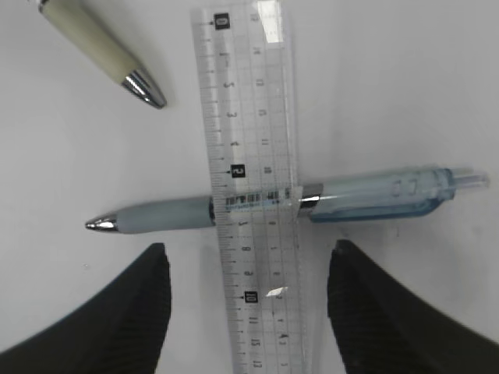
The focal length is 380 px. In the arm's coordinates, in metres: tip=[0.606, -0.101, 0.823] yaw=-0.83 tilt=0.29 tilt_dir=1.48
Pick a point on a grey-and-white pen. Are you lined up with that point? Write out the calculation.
Grey-and-white pen: at (68, 15)
Going straight down, the gripper lands at: (258, 227)
Gap right in the image ≈ -0.071 m
Gap up in the image ≈ 0.076 m
Image right, in the arm's axes = (cos(yaw), sin(yaw)) = (cos(-0.83), sin(-0.83)) = (0.675, -0.738)
Image up, in the arm's axes = (-sin(yaw), cos(yaw)) = (0.738, 0.675)
Move = gap right × image right + gap up × image up = -0.071 × (0.675, -0.738) + 0.076 × (0.738, 0.675) = (0.008, 0.104) m
Target = tip + move = (0.606, -0.101) + (0.008, 0.104) = (0.614, 0.003) m
Distance to move = √(0.008² + 0.104²) = 0.104 m
Lined up (within 0.02 m)? 0.104 ≥ 0.02, so no
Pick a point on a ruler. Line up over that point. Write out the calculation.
Ruler: at (242, 40)
Going straight down, the gripper lands at: (258, 227)
Gap right in the image ≈ -0.006 m
Gap up in the image ≈ 0.066 m
Image right, in the arm's axes = (cos(yaw), sin(yaw)) = (cos(-0.83), sin(-0.83)) = (0.675, -0.738)
Image up, in the arm's axes = (-sin(yaw), cos(yaw)) = (0.738, 0.675)
Move = gap right × image right + gap up × image up = -0.006 × (0.675, -0.738) + 0.066 × (0.738, 0.675) = (0.045, 0.049) m
Target = tip + move = (0.606, -0.101) + (0.045, 0.049) = (0.651, -0.052) m
Distance to move = √(0.045² + 0.049²) = 0.067 m
Lined up before moving (within 0.02 m)? 0.067 ≥ 0.02, so no
